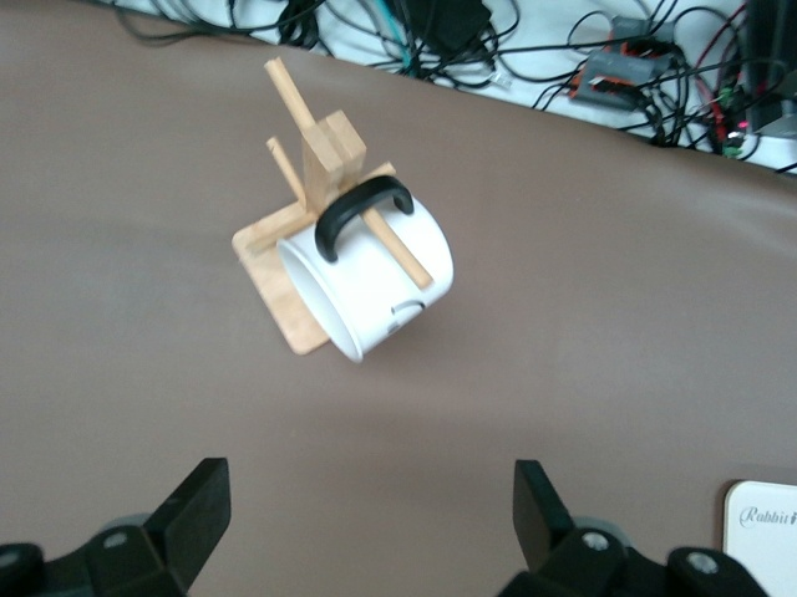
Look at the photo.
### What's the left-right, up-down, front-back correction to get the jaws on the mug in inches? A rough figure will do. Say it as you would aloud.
left: one inch, up: two inches and forward: five inches

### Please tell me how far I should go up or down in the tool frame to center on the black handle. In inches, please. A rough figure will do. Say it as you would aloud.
up: five inches

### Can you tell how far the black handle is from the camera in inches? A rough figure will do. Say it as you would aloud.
eleven inches

